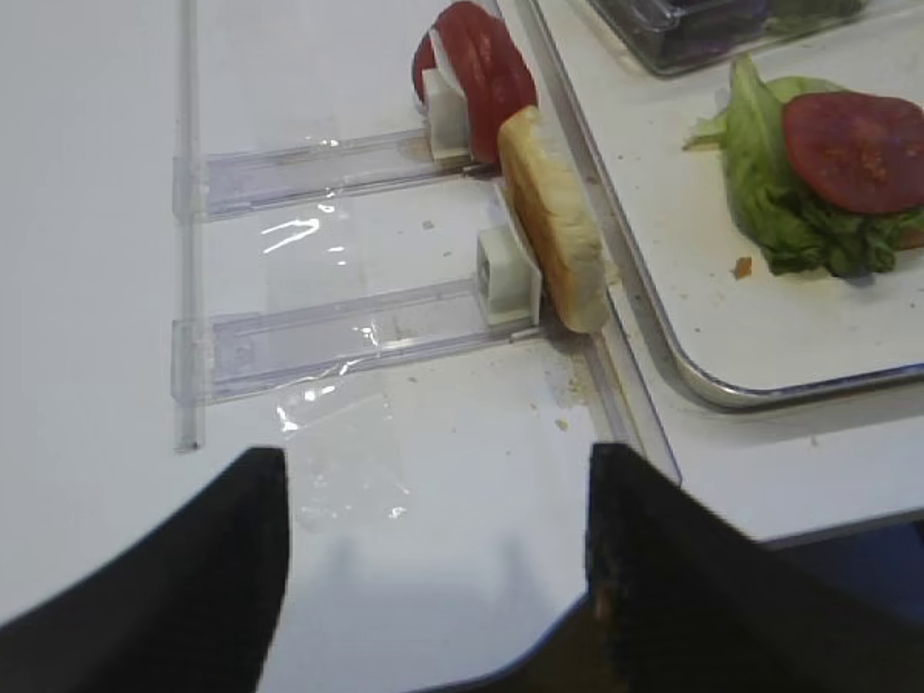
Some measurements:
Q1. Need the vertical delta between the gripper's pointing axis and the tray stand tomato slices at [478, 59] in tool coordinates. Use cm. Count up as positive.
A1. +5.7

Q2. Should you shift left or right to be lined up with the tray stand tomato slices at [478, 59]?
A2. right

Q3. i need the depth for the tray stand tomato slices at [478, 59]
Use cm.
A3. 33.6

